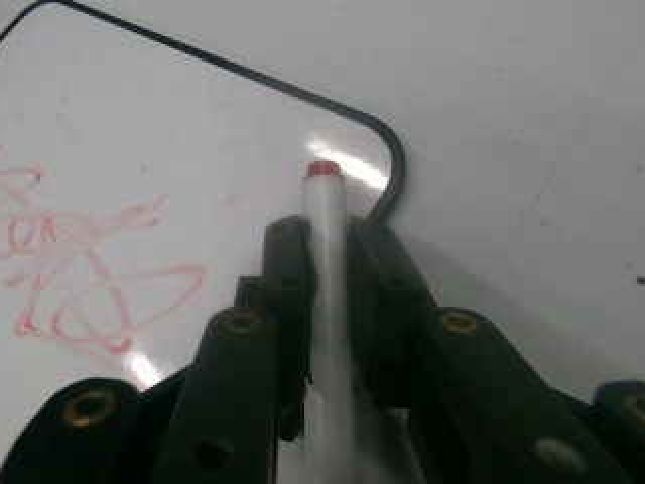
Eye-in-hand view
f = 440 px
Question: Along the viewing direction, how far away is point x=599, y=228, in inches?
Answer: The depth is 4.2 in.

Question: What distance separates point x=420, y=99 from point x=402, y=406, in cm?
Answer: It comes to 8.8 cm.

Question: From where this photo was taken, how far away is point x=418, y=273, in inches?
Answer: The camera is 3.1 in from point x=418, y=273.

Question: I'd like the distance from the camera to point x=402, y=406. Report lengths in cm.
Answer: The camera is 7.9 cm from point x=402, y=406.

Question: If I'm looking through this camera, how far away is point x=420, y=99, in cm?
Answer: Roughly 13.0 cm from the viewpoint.

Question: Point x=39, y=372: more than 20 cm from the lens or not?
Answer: No.

